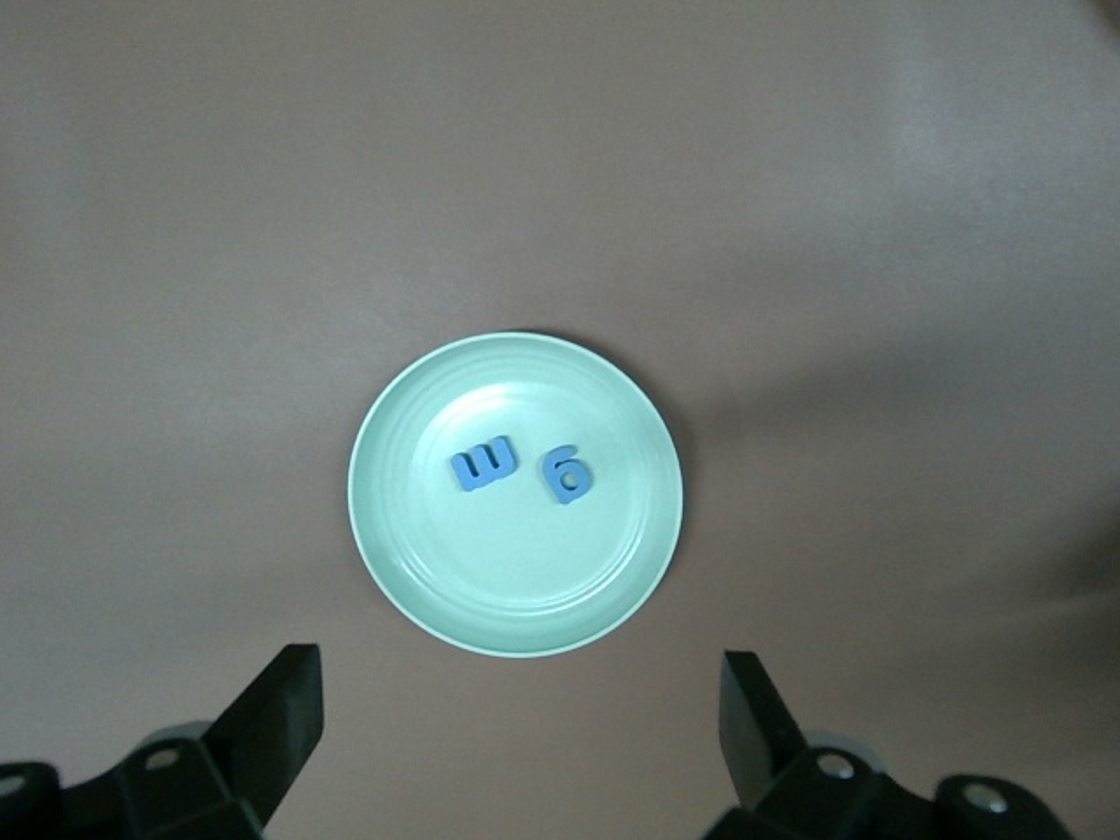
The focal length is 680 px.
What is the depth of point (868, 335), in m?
0.402
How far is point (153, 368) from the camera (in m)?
0.426
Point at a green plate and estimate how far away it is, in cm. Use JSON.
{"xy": [518, 497], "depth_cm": 42.3}
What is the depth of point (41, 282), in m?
0.421
